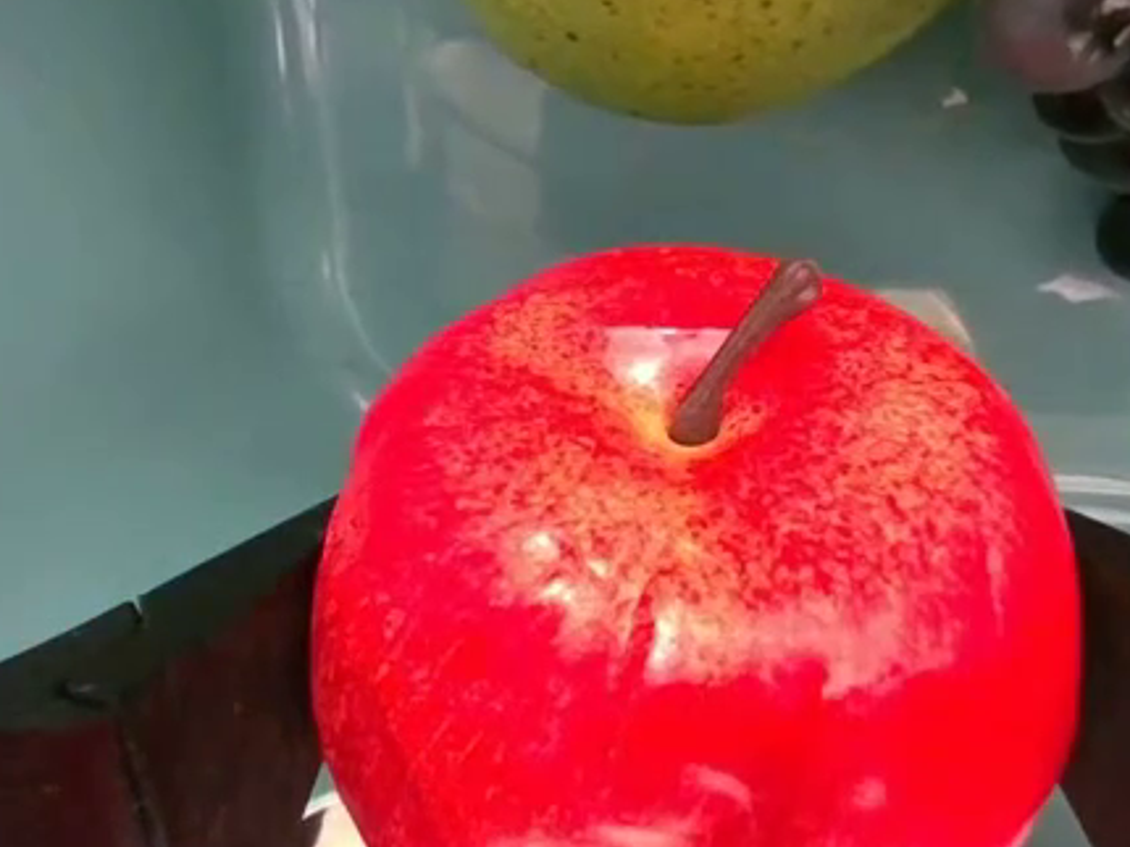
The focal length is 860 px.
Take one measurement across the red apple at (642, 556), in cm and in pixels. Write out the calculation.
Real size ≈ 6.9 cm
Edge pixels: (324, 556), (1073, 556)
Apparent size = 1073 − 324 = 749 px
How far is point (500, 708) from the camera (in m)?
0.07
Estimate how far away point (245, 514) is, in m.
0.16
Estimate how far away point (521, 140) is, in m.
0.15
